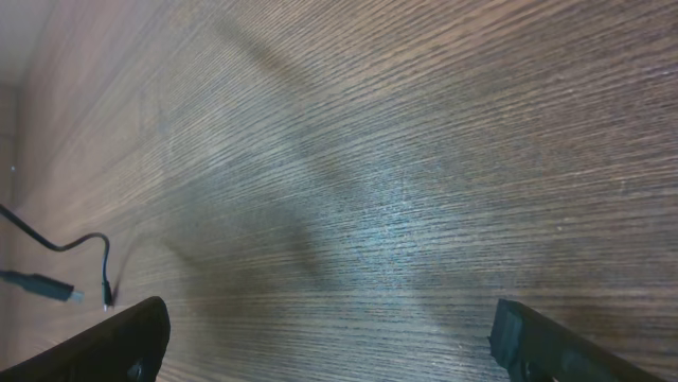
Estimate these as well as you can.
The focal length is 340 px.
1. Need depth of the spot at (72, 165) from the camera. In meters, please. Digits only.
0.428
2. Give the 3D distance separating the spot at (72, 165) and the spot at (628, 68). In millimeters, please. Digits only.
530
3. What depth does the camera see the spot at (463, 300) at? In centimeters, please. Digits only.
11.8
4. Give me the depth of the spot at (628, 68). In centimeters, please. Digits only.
9.4
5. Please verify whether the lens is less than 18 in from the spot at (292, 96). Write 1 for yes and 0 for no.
1
